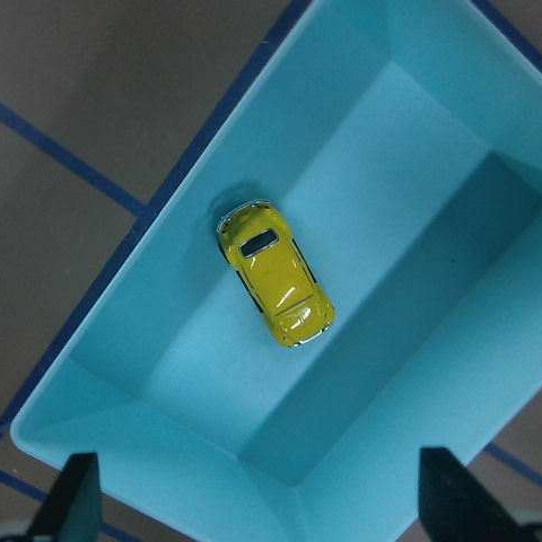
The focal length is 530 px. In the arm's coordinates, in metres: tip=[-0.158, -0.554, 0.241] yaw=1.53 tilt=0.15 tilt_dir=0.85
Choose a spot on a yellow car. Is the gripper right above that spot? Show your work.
Yellow car: at (258, 245)
Going straight down, the gripper lands at: (196, 285)
Gap right in the image ≈ 0.040 m
Gap up in the image ≈ 0.034 m
Image right, in the arm's axes = (cos(yaw), sin(yaw)) = (cos(1.53), sin(1.53)) = (0.041, 0.999)
Image up, in the arm's axes = (-sin(yaw), cos(yaw)) = (-0.999, 0.041)
Move = gap right × image right + gap up × image up = 0.040 × (0.041, 0.999) + 0.034 × (-0.999, 0.041) = (-0.032, 0.041) m
Goal = tip + move = (-0.158, -0.554) + (-0.032, 0.041) = (-0.190, -0.513) m
Length of the move = √((-0.032)² + 0.041²) = 0.052 m
Lined up (within 0.02 m)? 0.052 ≥ 0.02, so no
